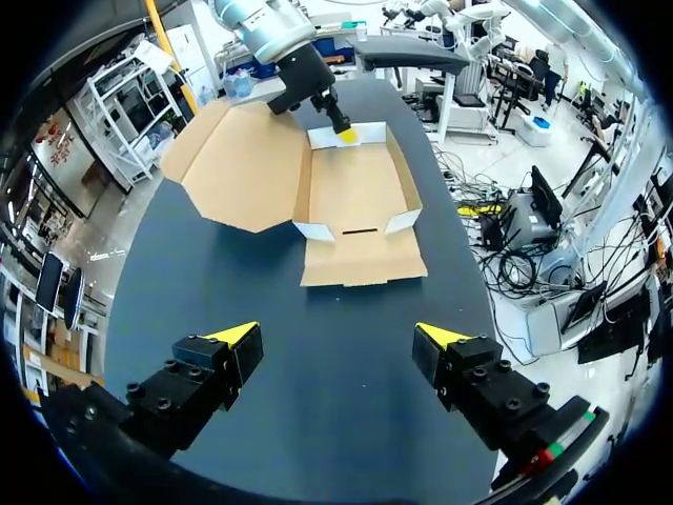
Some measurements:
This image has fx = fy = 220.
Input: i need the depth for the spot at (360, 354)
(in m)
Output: 0.214
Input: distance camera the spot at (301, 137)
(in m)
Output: 0.327
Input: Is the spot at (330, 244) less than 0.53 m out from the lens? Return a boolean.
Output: True
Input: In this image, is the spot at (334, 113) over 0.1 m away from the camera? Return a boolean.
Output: True
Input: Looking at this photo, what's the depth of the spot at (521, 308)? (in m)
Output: 0.743
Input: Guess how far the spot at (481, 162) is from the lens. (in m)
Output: 1.373
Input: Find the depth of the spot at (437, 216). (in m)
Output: 0.286
